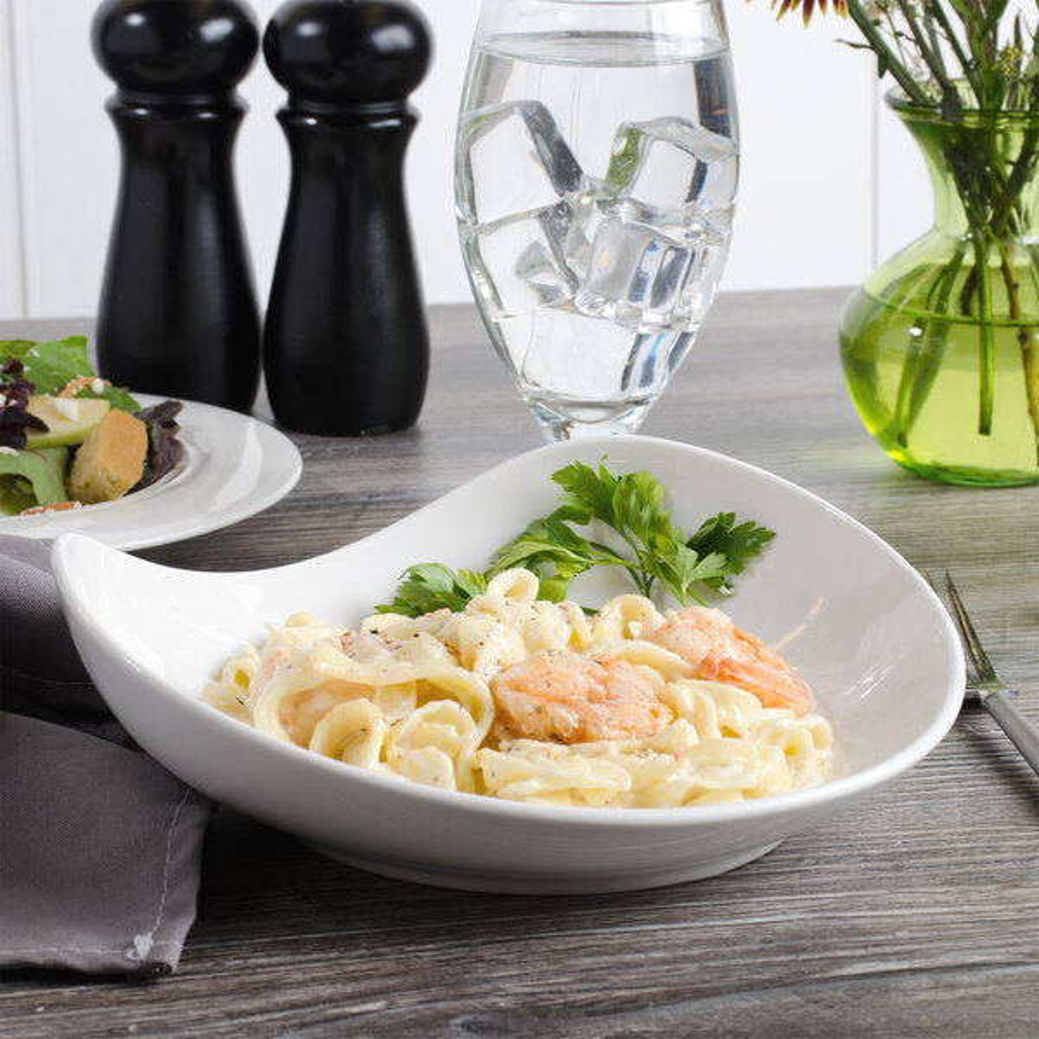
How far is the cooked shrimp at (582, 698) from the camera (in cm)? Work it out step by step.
Opposite edges: (494, 701), (660, 688)
Real size: about 4.8 cm
Apparent size = sqrt((660 - 494)^2 + (701 - 688)^2) = 167 px
Focal length: about 3910 px
Distance = focal length * real size / apparent size = 3910 * 4.8 / 167 = 112.4 cm
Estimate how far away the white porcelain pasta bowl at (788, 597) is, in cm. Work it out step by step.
Opposite edges: (148, 751), (939, 602)
Real size: about 23.6 cm
Apparent size = sqrt((939 - 148)^2 + (751 - 602)^2) = 805 px
Distance = focal length * real size / apparent size = 3910 * 23.6 / 805 = 114.6 cm
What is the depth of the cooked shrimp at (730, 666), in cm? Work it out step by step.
Opposite edges: (670, 612), (809, 712)
Real size: about 5.0 cm
Apparent size = sqrt((809 - 670)^2 + (712 - 612)^2) = 171 px
Distance = focal length * real size / apparent size = 3910 * 5.0 / 171 = 114.3 cm
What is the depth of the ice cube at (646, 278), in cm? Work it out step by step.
Opposite edges: (586, 265), (686, 294)
Real size: about 3.5 cm
Apparent size = sqrt((686 - 586)^2 + (294 - 265)^2) = 104 px
Distance = focal length * real size / apparent size = 3910 * 3.5 / 104 = 131.6 cm
